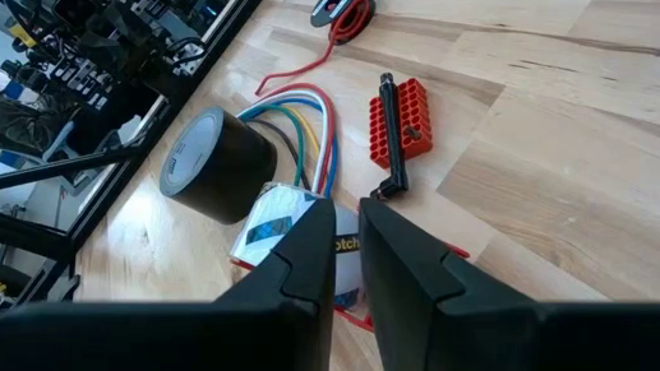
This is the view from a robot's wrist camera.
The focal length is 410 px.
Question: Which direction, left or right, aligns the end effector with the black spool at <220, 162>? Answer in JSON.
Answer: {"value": "left"}

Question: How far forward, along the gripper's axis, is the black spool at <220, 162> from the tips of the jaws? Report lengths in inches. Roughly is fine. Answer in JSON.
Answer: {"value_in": 10}

